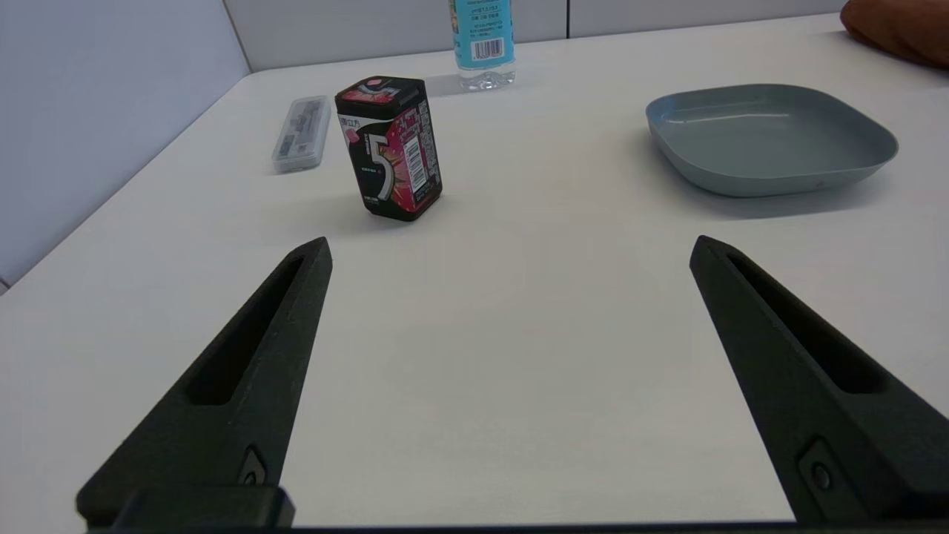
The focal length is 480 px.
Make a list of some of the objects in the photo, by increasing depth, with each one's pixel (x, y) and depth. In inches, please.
1. black gum box: [385, 122]; 10.6 in
2. gray plastic tray: [751, 140]; 13.6 in
3. clear plastic case: [301, 141]; 15.7 in
4. clear plastic bottle: [483, 31]; 17.2 in

